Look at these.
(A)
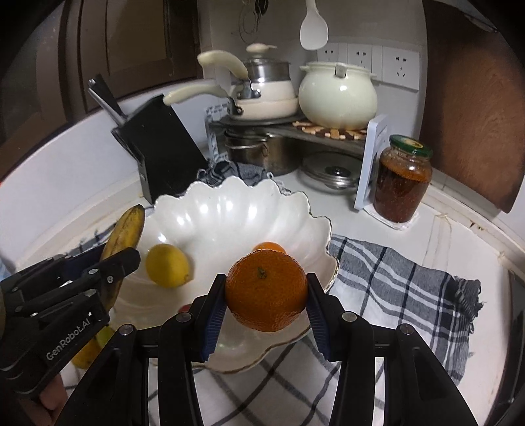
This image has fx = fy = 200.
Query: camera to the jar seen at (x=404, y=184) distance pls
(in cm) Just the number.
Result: 26.6
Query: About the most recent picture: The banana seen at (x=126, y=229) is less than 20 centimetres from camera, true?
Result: Yes.
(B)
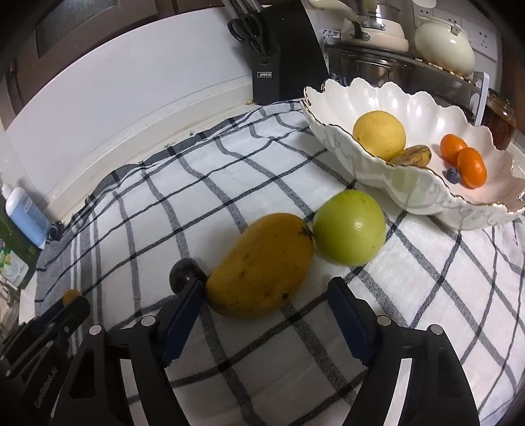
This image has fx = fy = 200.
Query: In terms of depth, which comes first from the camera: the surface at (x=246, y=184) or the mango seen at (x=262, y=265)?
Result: mango seen at (x=262, y=265)
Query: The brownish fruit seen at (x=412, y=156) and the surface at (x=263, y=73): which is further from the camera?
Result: surface at (x=263, y=73)
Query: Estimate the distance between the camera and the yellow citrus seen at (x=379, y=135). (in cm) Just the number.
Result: 15.3
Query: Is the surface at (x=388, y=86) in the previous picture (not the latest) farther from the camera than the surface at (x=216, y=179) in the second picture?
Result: Yes.
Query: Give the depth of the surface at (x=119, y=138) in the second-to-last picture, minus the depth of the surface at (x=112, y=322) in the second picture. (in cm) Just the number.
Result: 17.7
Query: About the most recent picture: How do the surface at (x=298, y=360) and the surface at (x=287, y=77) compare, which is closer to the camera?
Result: surface at (x=298, y=360)
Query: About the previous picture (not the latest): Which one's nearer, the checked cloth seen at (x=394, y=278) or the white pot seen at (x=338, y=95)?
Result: checked cloth
